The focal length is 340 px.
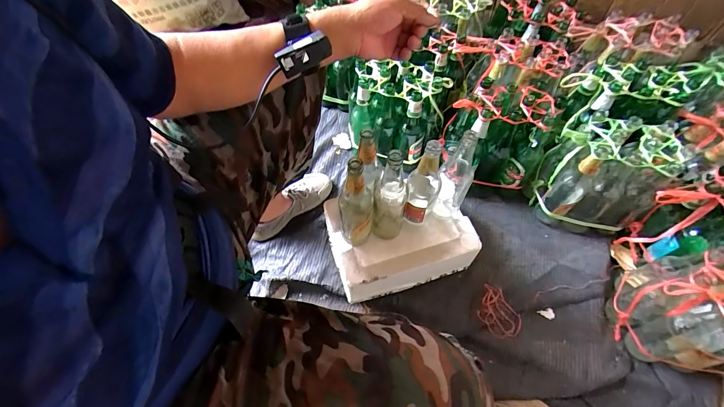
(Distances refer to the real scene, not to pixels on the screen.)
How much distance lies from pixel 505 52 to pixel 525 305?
0.64m

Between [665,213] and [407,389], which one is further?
[665,213]

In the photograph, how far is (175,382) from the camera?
34.0 cm

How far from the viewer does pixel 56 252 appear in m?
0.19

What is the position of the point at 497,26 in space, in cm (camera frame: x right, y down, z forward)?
(41.4, -54.1, 104.0)

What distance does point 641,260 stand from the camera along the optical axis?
850mm

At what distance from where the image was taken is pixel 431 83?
2.731 feet

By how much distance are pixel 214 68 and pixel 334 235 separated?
536 millimetres

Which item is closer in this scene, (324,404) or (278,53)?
(324,404)

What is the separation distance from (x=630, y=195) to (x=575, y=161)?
0.16 m

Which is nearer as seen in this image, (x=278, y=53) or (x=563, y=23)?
(x=278, y=53)

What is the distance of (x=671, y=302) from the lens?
0.69 m

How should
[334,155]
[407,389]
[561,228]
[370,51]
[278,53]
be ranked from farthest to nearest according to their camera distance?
[334,155], [561,228], [370,51], [278,53], [407,389]

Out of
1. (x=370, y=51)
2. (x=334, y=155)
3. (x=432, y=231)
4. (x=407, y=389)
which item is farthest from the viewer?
(x=334, y=155)

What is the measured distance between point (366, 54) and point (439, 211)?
39.5cm

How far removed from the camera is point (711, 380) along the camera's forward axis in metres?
0.74

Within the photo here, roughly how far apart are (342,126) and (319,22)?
61.0 cm

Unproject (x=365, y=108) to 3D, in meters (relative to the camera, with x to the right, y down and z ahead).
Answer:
(0.008, -0.249, 0.885)

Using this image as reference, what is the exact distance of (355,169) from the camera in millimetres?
560

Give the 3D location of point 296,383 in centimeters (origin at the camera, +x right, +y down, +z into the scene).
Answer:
(-6.3, 17.1, 31.8)

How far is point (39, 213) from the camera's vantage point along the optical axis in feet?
0.57

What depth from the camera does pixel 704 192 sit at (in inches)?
27.59

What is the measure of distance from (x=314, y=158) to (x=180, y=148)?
0.56 m
